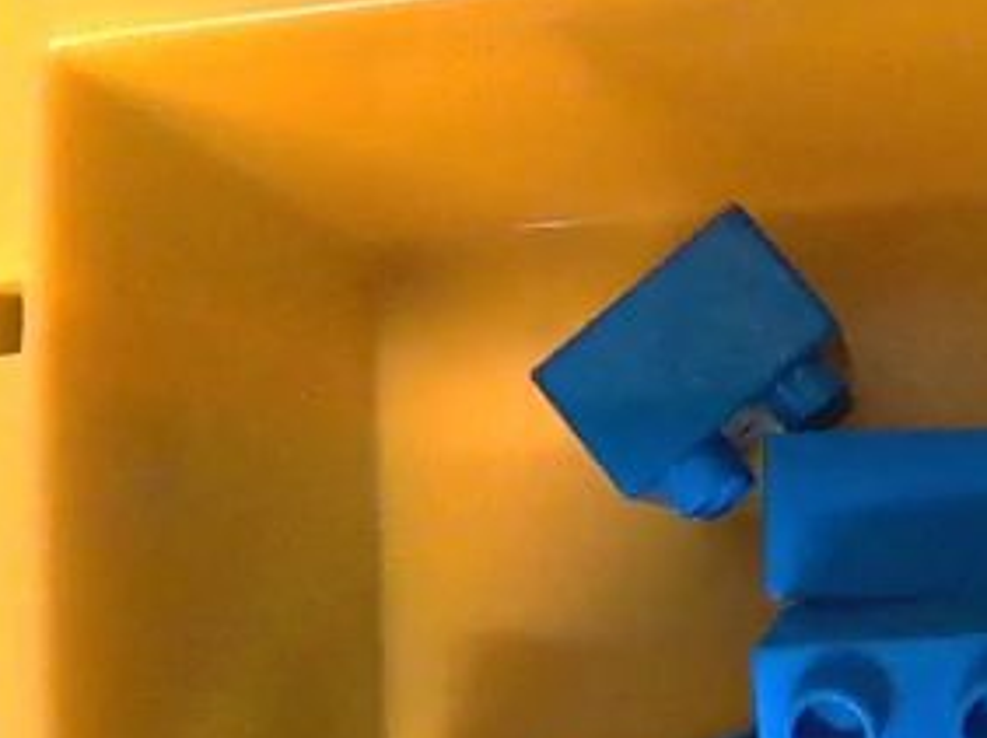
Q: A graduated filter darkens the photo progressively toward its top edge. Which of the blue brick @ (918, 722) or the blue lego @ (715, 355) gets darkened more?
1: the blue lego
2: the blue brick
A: 1
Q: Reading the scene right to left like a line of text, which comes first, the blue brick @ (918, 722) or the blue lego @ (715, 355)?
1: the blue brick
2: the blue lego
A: 1
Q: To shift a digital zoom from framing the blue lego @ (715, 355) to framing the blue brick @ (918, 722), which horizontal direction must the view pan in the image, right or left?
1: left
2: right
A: 2
